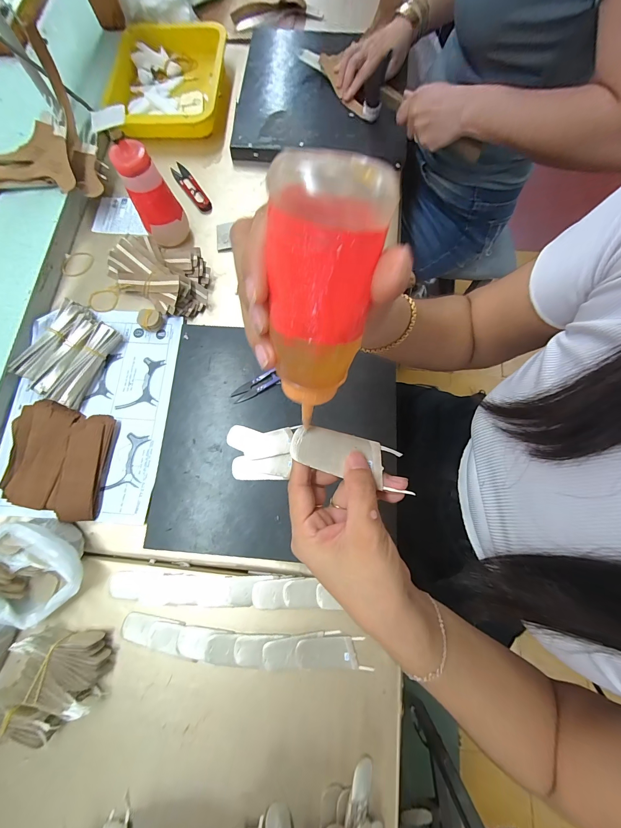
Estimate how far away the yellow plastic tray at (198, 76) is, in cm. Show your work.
Edges: (103, 97), (227, 97)
Real size ~ 22.6 cm
Size in the image = 227 - 103 = 124 px
Focal length ~ 310 px
Distance from the camera = focal length * real size / size in the image = 310 * 22.6 / 124 = 56.5 cm
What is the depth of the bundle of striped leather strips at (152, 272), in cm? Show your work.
Edges: (109, 275), (210, 275)
Real size ~ 15.2 cm
Size in the image = 210 - 109 = 101 px
Distance from the camera = focal length * real size / size in the image = 310 * 15.2 / 101 = 46.7 cm
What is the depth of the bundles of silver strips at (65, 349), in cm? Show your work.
Edges: (97, 317), (39, 396)
Real size ~ 13.9 cm
Size in the image = sqrt((97 - 39)**2 + (396 - 317)**2) = 98 px
Distance from the camera = focal length * real size / size in the image = 310 * 13.9 / 98 = 44.0 cm
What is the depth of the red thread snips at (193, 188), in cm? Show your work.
Edges: (172, 167), (208, 213)
Real size ~ 10.1 cm
Size in the image = sqrt((208 - 172)**2 + (213 - 167)**2) = 58 px
Distance from the camera = focal length * real size / size in the image = 310 * 10.1 / 58 = 54.0 cm
